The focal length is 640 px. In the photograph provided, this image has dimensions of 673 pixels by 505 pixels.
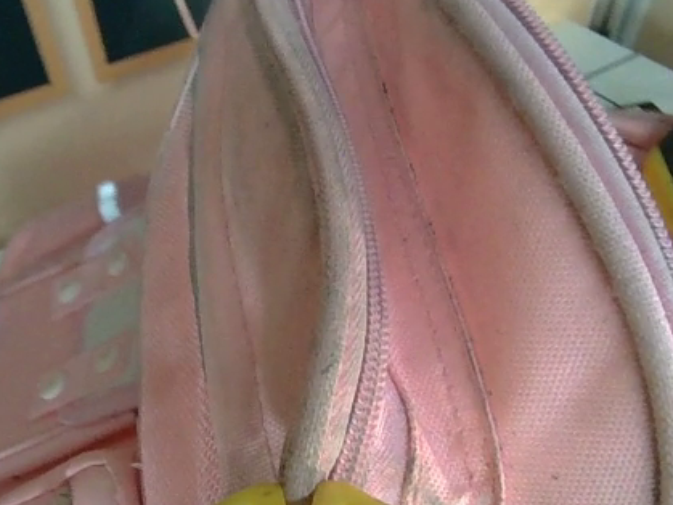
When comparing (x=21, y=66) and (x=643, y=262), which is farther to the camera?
(x=21, y=66)

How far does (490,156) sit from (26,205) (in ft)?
1.535

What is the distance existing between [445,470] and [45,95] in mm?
439

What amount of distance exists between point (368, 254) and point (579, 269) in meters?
0.031

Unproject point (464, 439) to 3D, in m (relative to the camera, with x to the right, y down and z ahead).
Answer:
(0.021, 0.031, 0.105)

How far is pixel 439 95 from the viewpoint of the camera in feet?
0.354

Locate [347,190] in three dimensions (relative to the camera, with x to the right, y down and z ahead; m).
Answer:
(0.002, -0.009, 0.096)

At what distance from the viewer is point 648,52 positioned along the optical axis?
771mm

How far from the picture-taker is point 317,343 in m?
0.089

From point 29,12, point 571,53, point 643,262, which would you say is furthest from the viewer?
point 571,53

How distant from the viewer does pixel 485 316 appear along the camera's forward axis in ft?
0.347

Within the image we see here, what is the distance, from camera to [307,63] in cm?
10.2

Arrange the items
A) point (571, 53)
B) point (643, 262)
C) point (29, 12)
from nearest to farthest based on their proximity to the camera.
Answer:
point (643, 262)
point (29, 12)
point (571, 53)

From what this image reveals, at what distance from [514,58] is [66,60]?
42.1 cm

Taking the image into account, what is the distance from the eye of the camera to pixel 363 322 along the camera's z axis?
0.297 feet

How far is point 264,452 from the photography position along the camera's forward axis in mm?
91

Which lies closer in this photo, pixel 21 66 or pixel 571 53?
pixel 21 66

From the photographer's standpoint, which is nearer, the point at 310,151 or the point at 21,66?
the point at 310,151

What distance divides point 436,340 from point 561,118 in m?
0.039

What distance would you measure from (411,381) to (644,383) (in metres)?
0.034

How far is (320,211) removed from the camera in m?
0.096

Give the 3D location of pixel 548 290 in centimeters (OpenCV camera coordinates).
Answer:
(3.2, 0.6, 10.0)

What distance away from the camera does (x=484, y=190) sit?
0.104 meters
